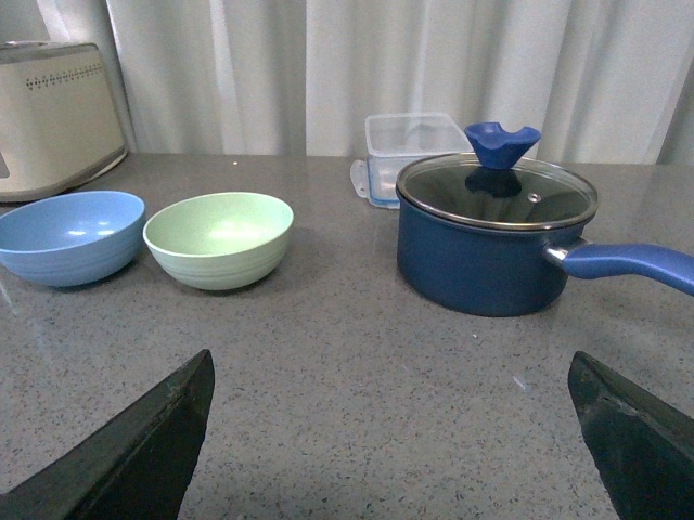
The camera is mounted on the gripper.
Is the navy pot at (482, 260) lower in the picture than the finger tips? No.
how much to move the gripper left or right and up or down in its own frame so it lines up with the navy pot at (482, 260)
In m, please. Right: 0.092m; down: 0.089m.
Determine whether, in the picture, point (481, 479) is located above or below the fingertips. Below.
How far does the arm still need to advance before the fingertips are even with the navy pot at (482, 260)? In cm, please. 20.6cm.
